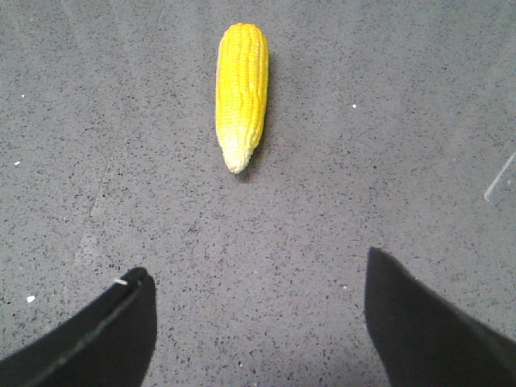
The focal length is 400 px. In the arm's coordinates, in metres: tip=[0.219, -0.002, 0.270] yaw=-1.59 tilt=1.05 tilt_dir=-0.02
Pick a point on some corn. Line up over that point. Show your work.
Corn: at (243, 64)
Where the gripper would land: below the image
Offset right in the image ~ -0.015 m
Offset up in the image ~ 0.271 m
Image right, in the arm's axes = (cos(yaw), sin(yaw)) = (cos(-1.59), sin(-1.59)) = (-0.019, -1.000)
Image up, in the arm's axes = (-sin(yaw), cos(yaw)) = (1.000, -0.019)
Move = offset right * image right + offset up * image up = -0.015 * (-0.019, -1.000) + 0.271 * (1.000, -0.019) = (0.271, 0.010) m
New position = tip + move = (0.219, -0.002) + (0.271, 0.010) = (0.490, 0.008) m
Length of the move = sqrt(0.271**2 + 0.010**2) = 0.271 m
Lined up before the move (within 0.02 m)? 0.271 >= 0.02, so no
